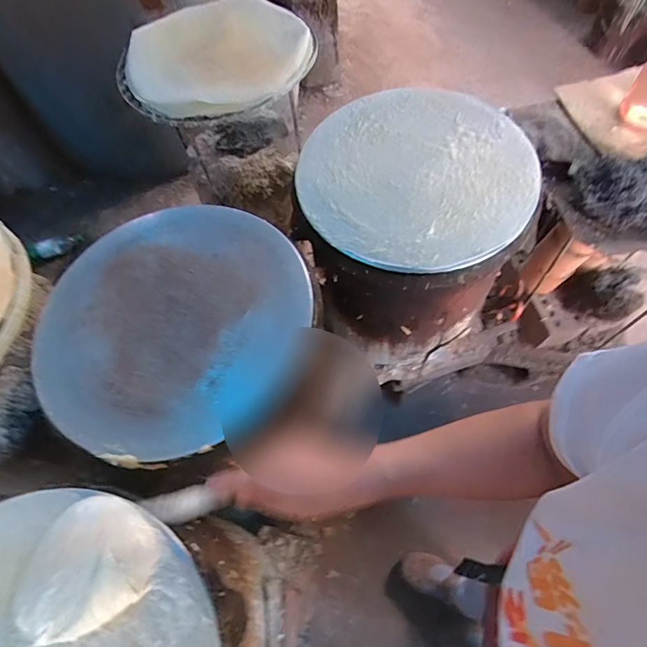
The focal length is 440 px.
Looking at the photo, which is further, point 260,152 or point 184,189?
point 184,189

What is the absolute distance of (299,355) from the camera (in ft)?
1.875

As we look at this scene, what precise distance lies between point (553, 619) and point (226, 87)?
3.034 feet

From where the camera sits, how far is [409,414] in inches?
54.78

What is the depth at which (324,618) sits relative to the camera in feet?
3.758

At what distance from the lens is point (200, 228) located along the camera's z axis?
65.5 cm

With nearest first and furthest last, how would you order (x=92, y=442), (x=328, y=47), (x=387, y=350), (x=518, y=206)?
(x=92, y=442)
(x=518, y=206)
(x=387, y=350)
(x=328, y=47)

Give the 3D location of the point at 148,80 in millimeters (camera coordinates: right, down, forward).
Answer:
(-343, -476, 863)

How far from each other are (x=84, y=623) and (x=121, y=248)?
46.9cm

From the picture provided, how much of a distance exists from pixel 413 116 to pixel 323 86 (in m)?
1.623

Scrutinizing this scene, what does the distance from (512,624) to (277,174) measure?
38.19 inches

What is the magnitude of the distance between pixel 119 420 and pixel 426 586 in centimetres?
94.8

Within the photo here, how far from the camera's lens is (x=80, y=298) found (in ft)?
2.053

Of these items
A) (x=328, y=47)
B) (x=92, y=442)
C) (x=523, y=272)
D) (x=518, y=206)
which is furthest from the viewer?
(x=328, y=47)

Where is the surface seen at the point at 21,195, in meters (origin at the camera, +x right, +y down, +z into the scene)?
(-1.255, -0.530, 1.828)

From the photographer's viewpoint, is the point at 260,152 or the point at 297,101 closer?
the point at 260,152

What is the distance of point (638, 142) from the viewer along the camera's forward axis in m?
0.840

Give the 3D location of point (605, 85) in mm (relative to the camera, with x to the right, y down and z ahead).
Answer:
(566, -478, 884)

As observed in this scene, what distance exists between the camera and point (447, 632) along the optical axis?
1.120 metres

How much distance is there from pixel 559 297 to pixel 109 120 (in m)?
1.753

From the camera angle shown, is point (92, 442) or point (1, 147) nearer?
point (92, 442)

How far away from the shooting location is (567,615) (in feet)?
0.856

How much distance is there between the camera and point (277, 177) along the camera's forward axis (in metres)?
1.054
